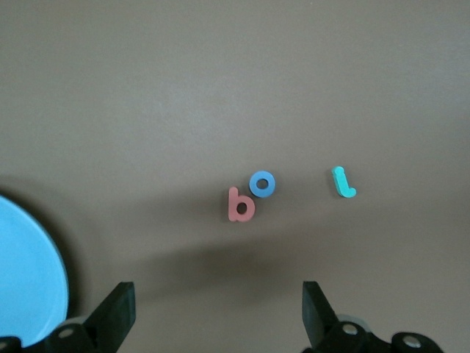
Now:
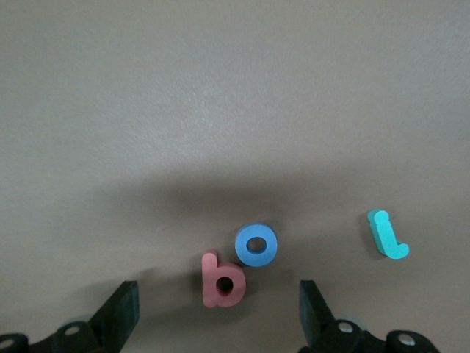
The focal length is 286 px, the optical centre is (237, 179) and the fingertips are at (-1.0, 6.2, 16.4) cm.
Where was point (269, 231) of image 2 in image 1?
[270, 175]
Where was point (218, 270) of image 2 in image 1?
[238, 198]
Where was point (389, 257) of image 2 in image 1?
[344, 196]
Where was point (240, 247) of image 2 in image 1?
[252, 184]
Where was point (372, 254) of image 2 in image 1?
[334, 194]
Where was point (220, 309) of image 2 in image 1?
[239, 223]
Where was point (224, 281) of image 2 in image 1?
[242, 204]
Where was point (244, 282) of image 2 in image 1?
[254, 207]
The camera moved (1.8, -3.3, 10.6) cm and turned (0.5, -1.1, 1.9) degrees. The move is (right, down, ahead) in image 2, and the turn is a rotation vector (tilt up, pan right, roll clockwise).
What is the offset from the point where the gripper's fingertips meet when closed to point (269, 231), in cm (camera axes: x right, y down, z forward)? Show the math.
Match in image 1: (270, 175)
Lens distortion: small
Without the rotation = (270, 175) rotated by (-0.5, 1.1, -1.9) degrees = (275, 176)
Parallax in y = 176 - 231 = -55 px
Pixels from centre = 176 - 179 = -3 px
Depth = (focal length * move down - pixels from centre * move ahead) / parallax = (286 * (-3.3) - (-3) * 10.6) / (-55) = (-943.8 - (-31.8)) / (-55) = -912 / (-55) = 16.6 cm
Right of the camera = (x - centre x) * depth / focal length = (269 - 237) * 16.6 / 286 = 1.9 cm
Down from the camera = (y - centre y) * depth / focal length = (231 - 179) * 16.6 / 286 = 3.0 cm
Offset = (right, down, depth) - fingertips = (1.9, 3.0, 16.6) - (-1.0, 6.2, 16.4) = (2.9, -3.2, 0.2) cm
If I closed now, would that point be between the fingertips? no
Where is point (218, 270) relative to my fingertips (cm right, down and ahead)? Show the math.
Match in image 1: (238, 198)
Lens distortion: small
Without the rotation = (238, 198) rotated by (-0.5, 1.1, -1.9) degrees = (244, 200)
Parallax in y = 200 - 270 = -70 px
Pixels from centre = 200 - 179 = 21 px
Depth = (focal length * move down - pixels from centre * move ahead) / parallax = (286 * (-3.3) - 21 * 10.6) / (-70) = (-943.8 - 222.6) / (-70) = -1166.4 / (-70) = 16.7 cm
Right of the camera = (x - centre x) * depth / focal length = (218 - 237) * 16.7 / 286 = -1.1 cm
Down from the camera = (y - centre y) * depth / focal length = (270 - 179) * 16.7 / 286 = 5.3 cm
Offset = (right, down, depth) - fingertips = (-1.1, 5.3, 16.7) - (-1.0, 6.2, 16.4) = (-0.1, -0.9, 0.3) cm
If I closed now, would that point be between the fingertips? yes
